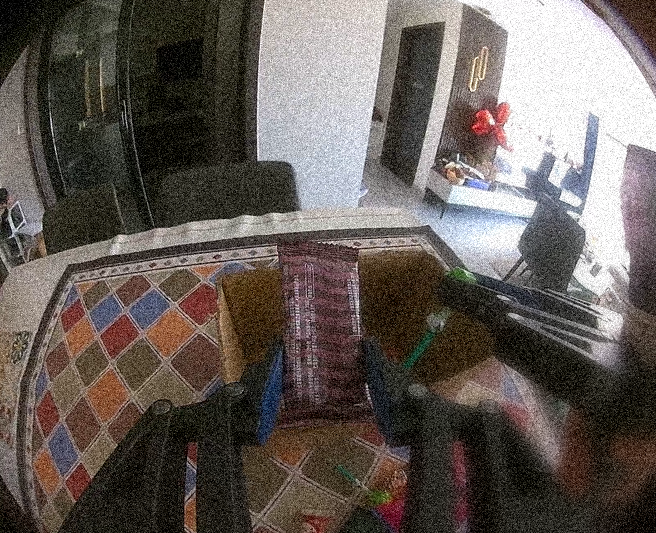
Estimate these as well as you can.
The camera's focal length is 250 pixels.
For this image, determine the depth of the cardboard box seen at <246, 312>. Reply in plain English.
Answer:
Estimated at 10.1 inches.
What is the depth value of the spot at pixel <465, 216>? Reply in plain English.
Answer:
Depth: 91.9 inches.
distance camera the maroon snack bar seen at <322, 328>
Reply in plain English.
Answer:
The maroon snack bar seen at <322, 328> sits about 4.6 inches away.
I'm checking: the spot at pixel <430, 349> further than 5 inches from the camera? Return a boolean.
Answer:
True
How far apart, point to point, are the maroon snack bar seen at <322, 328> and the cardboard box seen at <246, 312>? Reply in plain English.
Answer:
6.4 inches
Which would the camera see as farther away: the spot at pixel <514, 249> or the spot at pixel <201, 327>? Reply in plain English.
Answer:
That's the spot at pixel <514, 249>.
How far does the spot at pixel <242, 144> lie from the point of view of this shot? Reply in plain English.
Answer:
I'd say 44.5 inches.
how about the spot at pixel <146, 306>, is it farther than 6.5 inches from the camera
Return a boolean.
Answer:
True
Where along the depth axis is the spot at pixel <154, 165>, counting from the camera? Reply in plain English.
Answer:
It's roughly 94.9 inches from the lens.
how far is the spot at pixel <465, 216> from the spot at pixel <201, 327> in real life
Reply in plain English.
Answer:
Close to 106.8 inches.
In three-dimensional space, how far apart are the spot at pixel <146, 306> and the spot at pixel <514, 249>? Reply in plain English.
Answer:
approx 110.8 inches
